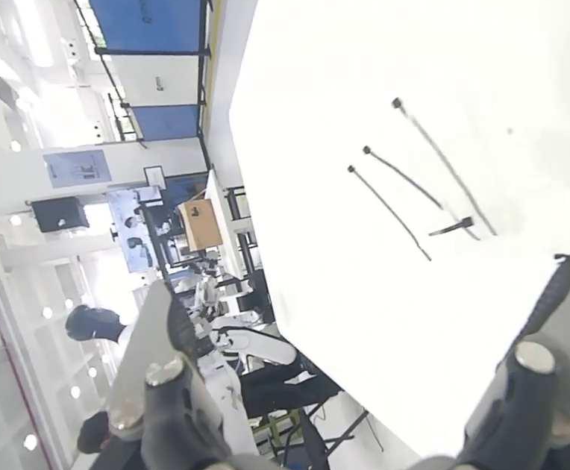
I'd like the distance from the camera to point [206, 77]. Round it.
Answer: 4.28 m.
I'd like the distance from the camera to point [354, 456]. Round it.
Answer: 2.66 m.
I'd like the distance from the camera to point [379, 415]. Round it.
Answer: 0.40 m.
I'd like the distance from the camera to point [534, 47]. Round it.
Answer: 0.14 m.
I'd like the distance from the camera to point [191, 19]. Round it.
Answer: 3.42 m.
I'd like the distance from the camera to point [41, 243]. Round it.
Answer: 5.79 m.
